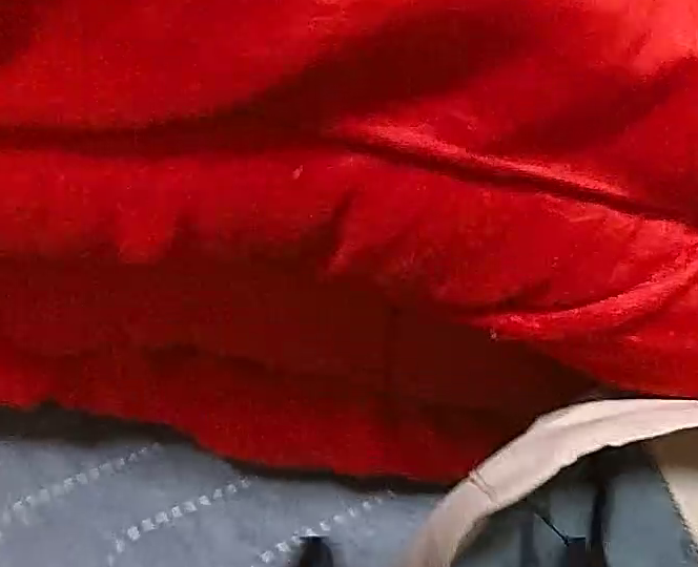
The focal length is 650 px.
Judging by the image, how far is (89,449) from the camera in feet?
0.76

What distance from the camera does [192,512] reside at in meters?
0.22

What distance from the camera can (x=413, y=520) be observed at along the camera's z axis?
0.22m

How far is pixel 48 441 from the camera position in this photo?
0.23 m

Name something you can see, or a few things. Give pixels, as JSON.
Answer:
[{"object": "folded red blanket", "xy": [240, 37]}]

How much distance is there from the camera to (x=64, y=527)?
0.685 feet

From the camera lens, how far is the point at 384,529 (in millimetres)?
214
